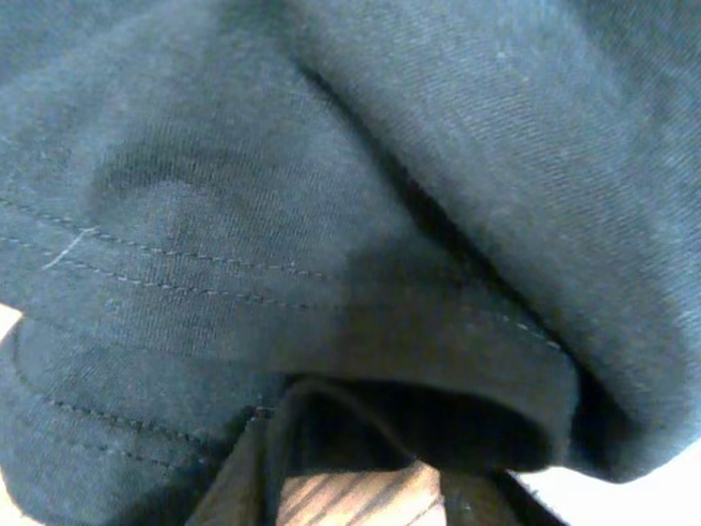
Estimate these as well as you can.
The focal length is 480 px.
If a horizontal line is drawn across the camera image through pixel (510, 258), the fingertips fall below it.
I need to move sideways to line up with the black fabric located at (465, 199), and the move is 0.7 in right.
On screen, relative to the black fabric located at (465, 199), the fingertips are lower.
